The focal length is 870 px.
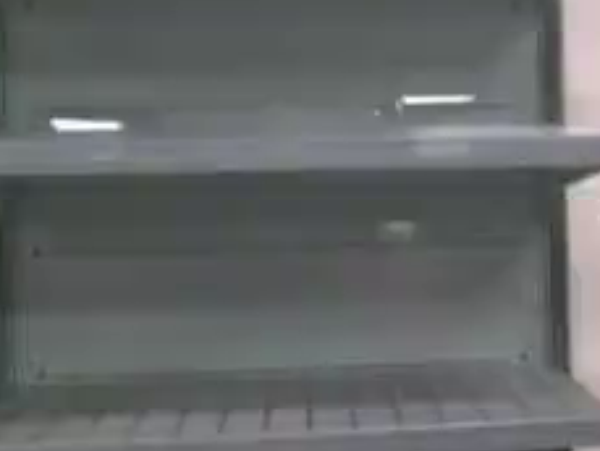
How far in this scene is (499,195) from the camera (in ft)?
4.735

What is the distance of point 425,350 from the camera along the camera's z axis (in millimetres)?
1437

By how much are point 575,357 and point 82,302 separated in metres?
0.824

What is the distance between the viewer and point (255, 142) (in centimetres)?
106.3

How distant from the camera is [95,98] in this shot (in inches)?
57.09

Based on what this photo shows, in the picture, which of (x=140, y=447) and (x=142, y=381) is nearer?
(x=140, y=447)

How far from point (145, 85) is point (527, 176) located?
644 mm

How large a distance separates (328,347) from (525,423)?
1.409 ft

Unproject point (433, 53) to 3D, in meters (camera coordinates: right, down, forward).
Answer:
(0.227, -0.284, 1.469)

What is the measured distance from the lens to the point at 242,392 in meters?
1.300

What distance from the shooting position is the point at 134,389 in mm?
1349

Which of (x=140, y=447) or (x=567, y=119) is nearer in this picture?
(x=140, y=447)

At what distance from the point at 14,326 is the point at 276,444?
56.1 centimetres

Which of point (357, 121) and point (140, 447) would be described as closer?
point (140, 447)

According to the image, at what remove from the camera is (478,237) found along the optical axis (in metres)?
1.440

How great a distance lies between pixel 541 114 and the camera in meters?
1.474

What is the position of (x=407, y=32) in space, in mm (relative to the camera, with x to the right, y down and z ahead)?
(183, -317, 1467)

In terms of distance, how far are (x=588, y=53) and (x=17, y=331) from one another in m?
1.058

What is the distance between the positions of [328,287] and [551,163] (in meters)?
0.483

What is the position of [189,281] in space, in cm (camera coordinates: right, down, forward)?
(-17.5, 9.5, 143.0)

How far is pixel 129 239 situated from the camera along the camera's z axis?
4.690 ft
